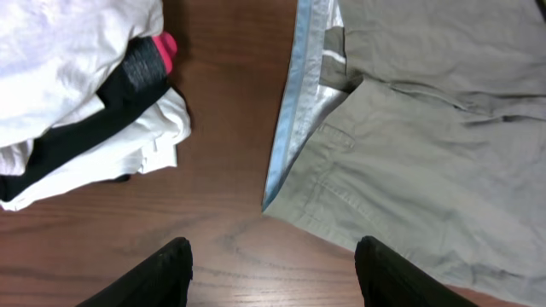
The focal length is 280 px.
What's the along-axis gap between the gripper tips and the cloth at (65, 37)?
I'd say 0.165 metres.
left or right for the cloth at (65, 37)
Hmm, left.
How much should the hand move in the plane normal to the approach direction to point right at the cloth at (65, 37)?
The gripper should go 0.167 metres left and 0.059 metres up.
